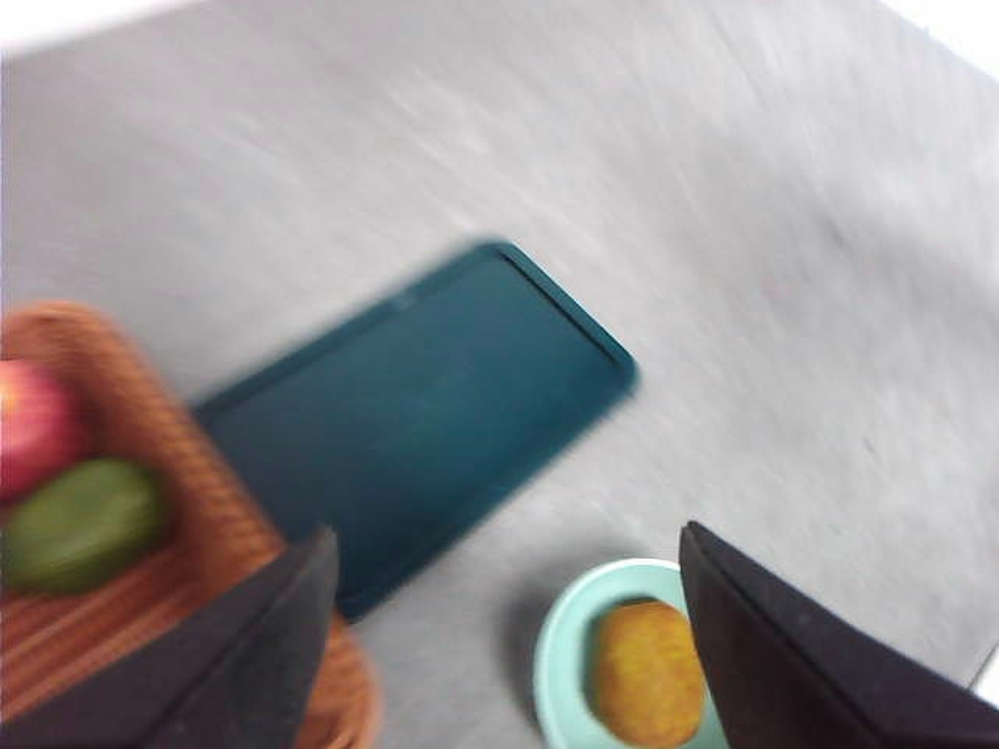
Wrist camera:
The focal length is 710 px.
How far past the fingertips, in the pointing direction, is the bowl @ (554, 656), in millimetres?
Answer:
204mm along the approach axis.
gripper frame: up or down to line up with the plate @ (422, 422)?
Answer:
Go down.
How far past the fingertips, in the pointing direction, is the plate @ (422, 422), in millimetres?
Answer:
302mm along the approach axis.
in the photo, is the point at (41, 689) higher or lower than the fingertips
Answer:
The point at (41, 689) is lower in the photo.
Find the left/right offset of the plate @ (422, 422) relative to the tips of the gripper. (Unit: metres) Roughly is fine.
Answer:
Approximately 0.06m left.
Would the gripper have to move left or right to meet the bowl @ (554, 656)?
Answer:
Right, no doubt.
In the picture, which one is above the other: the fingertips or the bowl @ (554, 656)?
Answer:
The fingertips appear above the bowl @ (554, 656) in the picture.
